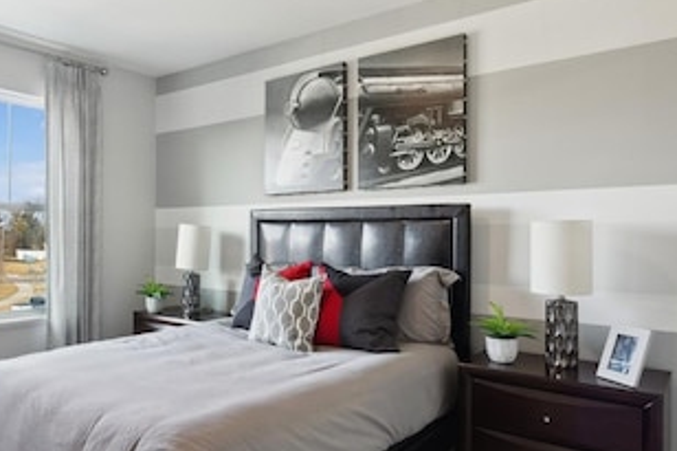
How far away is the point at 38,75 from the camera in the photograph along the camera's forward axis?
12.4ft

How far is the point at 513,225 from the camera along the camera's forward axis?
3119 millimetres

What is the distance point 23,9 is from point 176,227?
199cm

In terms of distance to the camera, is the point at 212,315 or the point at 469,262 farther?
the point at 212,315

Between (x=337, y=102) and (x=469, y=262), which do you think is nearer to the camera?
(x=469, y=262)

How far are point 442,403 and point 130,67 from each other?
11.4ft

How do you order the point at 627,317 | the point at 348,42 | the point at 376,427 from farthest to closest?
the point at 348,42 > the point at 627,317 > the point at 376,427

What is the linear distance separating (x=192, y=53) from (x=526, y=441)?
336cm

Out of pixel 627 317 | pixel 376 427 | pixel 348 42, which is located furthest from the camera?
pixel 348 42

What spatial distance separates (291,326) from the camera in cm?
277

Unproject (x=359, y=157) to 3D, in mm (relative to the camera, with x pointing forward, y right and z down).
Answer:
(3615, 91, -425)

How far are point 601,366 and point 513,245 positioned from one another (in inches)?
29.8

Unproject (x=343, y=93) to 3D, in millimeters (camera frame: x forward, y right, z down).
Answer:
(3691, -6, -848)

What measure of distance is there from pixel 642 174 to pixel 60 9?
3.29 metres

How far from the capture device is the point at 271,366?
2.38 m

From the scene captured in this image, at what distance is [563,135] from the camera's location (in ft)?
9.91

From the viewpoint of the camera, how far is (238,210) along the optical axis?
4181 mm

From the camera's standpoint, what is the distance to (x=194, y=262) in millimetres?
4003

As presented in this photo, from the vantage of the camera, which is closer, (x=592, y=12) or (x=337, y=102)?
(x=592, y=12)

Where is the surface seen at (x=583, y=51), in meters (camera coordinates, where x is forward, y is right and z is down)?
(2.99, 1.15, -0.84)

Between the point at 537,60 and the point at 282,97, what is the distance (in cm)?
164

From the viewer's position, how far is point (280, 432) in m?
1.76

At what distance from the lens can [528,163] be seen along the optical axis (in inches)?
122
